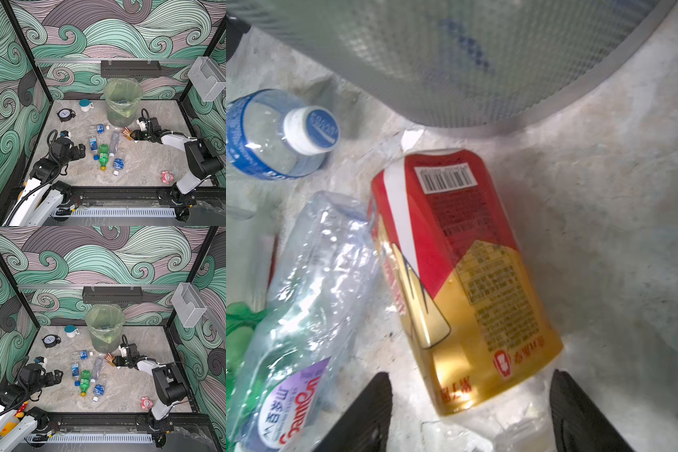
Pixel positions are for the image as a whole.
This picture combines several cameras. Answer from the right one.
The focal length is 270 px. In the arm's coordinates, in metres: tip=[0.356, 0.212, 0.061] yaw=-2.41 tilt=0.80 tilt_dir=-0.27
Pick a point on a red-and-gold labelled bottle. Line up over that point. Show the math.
Red-and-gold labelled bottle: pixel (461, 266)
Where the gripper would land: (465, 386)
Offset right in the picture ≈ 0.002 m
Offset up in the picture ≈ 0.038 m
Picture right, in the arm's axes = (cos(yaw), sin(yaw)) = (cos(-2.41), sin(-2.41)) = (-0.744, -0.668)
Picture up, in the arm's axes = (-sin(yaw), cos(yaw)) = (0.668, -0.744)
Move = offset right × picture right + offset up × picture up = 0.002 × (-0.744, -0.668) + 0.038 × (0.668, -0.744) = (0.024, -0.030) m
New position = tip + move = (0.356, 0.212) + (0.024, -0.030) = (0.380, 0.182) m
Distance to move = √(0.024² + (-0.030)²) = 0.038 m
Already lined up (within 0.02 m)? 0.038 ≥ 0.02, so no
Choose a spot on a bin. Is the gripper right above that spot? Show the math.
Bin: pixel (449, 56)
Where the gripper would land: (465, 386)
Offset right in the picture ≈ 0.003 m
Offset up in the picture ≈ 0.108 m
Picture right, in the arm's axes = (cos(yaw), sin(yaw)) = (cos(-2.41), sin(-2.41)) = (-0.744, -0.668)
Picture up, in the arm's axes = (-sin(yaw), cos(yaw)) = (0.668, -0.744)
Move = offset right × picture right + offset up × picture up = 0.003 × (-0.744, -0.668) + 0.108 × (0.668, -0.744) = (0.070, -0.082) m
New position = tip + move = (0.356, 0.212) + (0.070, -0.082) = (0.426, 0.130) m
Distance to move = √(0.070² + (-0.082)²) = 0.108 m
Lined up (within 0.02 m)? 0.108 ≥ 0.02, so no
